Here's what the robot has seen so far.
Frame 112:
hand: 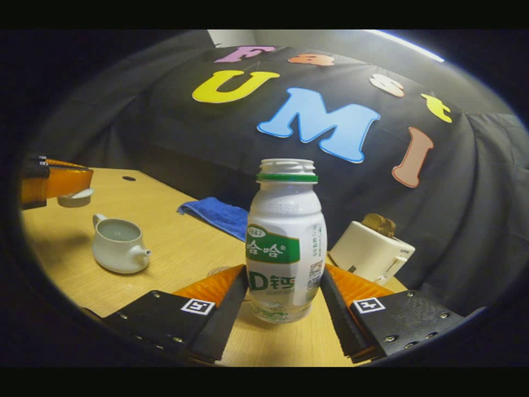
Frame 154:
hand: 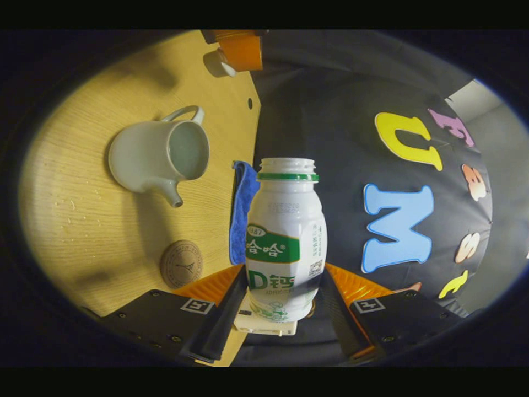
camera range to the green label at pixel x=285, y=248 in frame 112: 4 in
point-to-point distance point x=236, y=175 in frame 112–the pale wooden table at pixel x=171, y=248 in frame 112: 15 in
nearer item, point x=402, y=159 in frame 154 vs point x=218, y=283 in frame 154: point x=218, y=283 in frame 154
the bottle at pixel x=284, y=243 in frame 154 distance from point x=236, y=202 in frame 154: 10 in
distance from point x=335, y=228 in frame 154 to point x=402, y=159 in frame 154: 15 in
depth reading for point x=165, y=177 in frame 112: 25 in
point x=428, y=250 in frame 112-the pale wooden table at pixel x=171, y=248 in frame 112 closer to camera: the pale wooden table at pixel x=171, y=248 in frame 112
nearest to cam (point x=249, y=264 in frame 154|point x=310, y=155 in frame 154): point x=249, y=264 in frame 154
